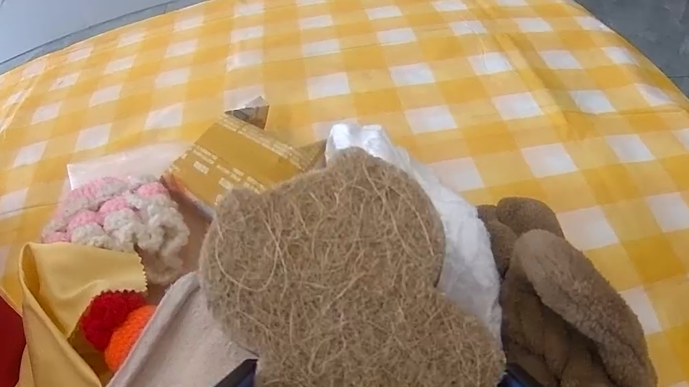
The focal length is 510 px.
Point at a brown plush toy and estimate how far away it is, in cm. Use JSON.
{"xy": [377, 380], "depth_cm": 11.2}
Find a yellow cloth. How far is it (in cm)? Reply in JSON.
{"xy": [63, 277], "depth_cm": 19.7}
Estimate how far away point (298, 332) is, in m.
0.120
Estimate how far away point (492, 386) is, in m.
0.111
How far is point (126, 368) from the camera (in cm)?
17.1
